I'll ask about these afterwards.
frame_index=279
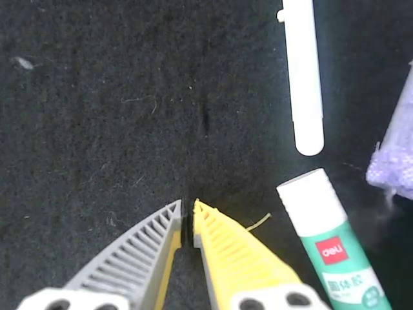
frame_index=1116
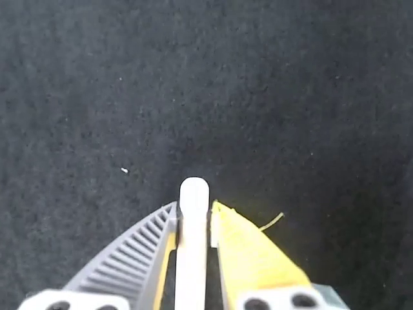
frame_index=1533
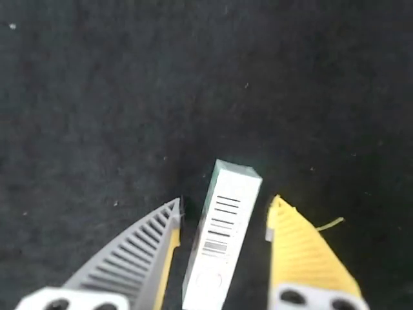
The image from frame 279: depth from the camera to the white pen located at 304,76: 13.4 cm
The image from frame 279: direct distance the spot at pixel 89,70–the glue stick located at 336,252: 15.1 cm
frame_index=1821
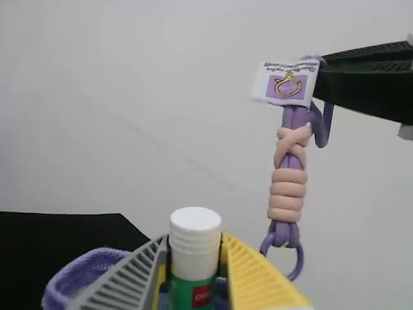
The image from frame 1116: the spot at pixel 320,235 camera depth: 14.4 cm
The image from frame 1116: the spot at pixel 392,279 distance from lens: 14.4 cm
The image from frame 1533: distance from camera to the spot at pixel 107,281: 8.2 cm
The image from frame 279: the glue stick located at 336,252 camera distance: 11.5 cm
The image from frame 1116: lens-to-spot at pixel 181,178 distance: 14.3 cm
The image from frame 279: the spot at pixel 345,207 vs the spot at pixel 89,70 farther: The spot at pixel 89,70
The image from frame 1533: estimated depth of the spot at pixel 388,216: 15.2 cm
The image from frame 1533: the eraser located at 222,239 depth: 13.0 cm
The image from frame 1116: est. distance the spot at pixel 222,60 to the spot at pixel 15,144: 10.9 cm
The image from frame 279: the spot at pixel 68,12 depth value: 17.0 cm
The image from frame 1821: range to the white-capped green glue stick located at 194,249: 10.8 cm
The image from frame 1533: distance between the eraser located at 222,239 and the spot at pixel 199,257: 1.3 cm
